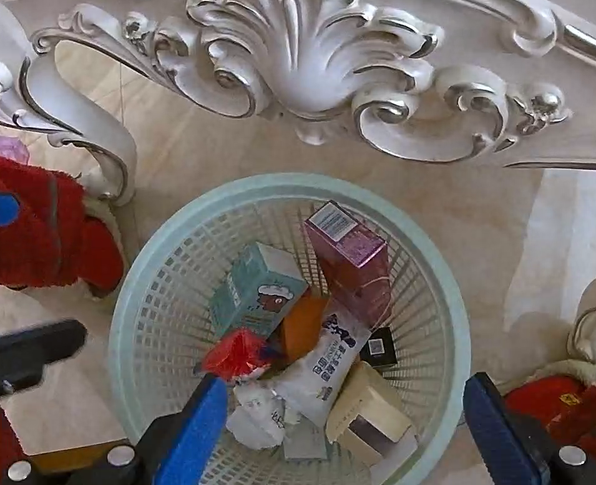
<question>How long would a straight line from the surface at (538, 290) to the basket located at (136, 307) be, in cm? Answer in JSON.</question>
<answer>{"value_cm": 47.7}</answer>
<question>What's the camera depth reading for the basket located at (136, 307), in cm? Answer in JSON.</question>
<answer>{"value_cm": 26.3}</answer>
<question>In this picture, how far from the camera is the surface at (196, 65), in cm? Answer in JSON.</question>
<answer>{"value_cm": 20.9}</answer>
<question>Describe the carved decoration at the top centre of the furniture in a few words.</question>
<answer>Shell-like fan with curling scrolls</answer>
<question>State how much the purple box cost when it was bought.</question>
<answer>The photo can't show what the purple box cost.</answer>
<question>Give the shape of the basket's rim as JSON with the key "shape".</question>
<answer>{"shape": "round"}</answer>
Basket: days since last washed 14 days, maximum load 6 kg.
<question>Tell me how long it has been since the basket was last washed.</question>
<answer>14 days</answer>
